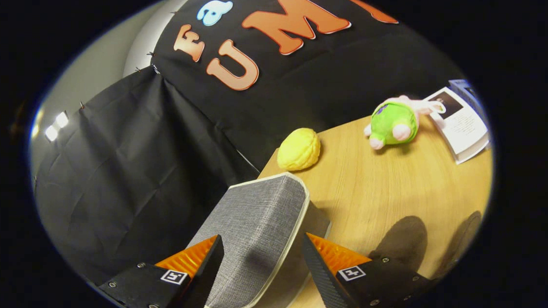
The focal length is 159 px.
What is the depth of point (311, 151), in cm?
45.8
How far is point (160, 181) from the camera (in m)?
0.767
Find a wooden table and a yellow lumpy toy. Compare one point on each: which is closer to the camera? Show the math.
Wooden table: at (384, 198), depth ≈ 23.8 cm
Yellow lumpy toy: at (299, 149), depth ≈ 46.5 cm
Comparison: 23.8 < 46.5
Closer: wooden table
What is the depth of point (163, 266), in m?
0.077
